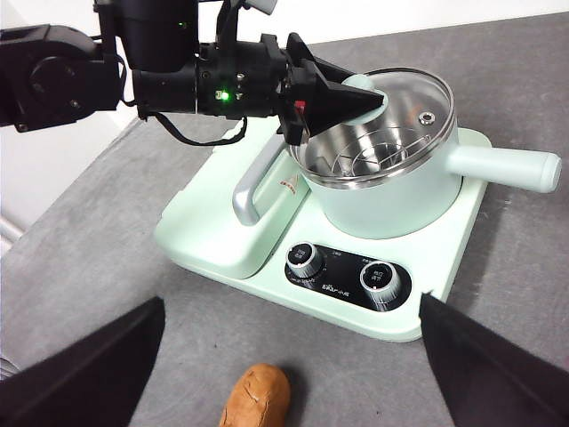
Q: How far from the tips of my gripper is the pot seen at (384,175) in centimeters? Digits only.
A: 23.9
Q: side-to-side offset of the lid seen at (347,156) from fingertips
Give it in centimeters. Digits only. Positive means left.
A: -5.7
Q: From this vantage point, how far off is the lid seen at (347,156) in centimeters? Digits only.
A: 41.6
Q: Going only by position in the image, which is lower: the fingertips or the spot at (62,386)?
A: the spot at (62,386)
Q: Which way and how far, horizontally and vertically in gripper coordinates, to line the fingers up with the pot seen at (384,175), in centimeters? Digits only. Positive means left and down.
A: [-7.8, 2.2]
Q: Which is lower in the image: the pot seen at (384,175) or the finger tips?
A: the finger tips
